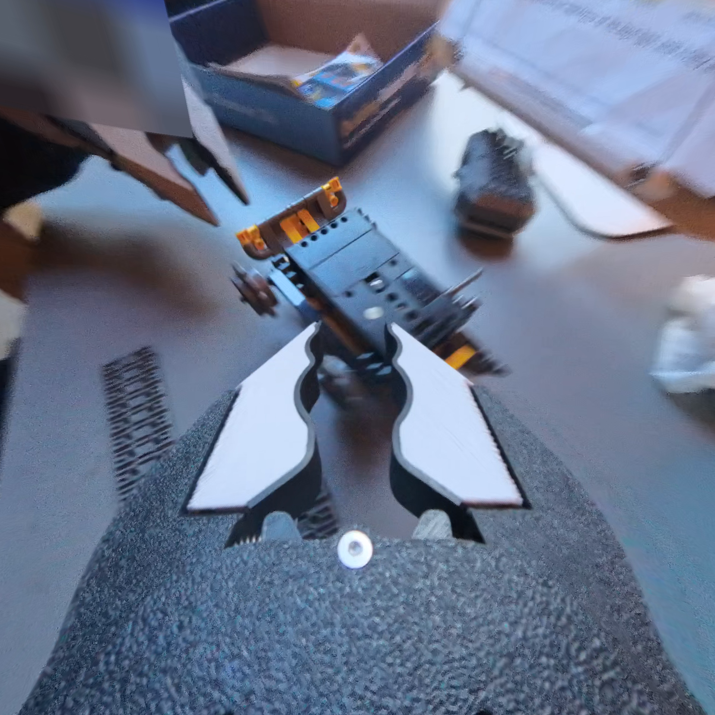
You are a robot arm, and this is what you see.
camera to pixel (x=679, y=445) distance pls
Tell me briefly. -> The z-distance from the camera to pixel (x=679, y=445) is 17.4 cm.
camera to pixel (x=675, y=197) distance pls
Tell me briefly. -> The z-distance from the camera to pixel (x=675, y=197) is 17.8 cm.
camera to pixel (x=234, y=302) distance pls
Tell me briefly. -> The z-distance from the camera to pixel (x=234, y=302) is 24.8 cm.
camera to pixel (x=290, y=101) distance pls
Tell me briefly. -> The z-distance from the camera to pixel (x=290, y=101) is 29.1 cm.
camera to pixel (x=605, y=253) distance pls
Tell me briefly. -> The z-distance from the camera to pixel (x=605, y=253) is 24.5 cm.
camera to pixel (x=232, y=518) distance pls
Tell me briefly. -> The z-distance from the camera to pixel (x=232, y=518) is 6.0 cm.
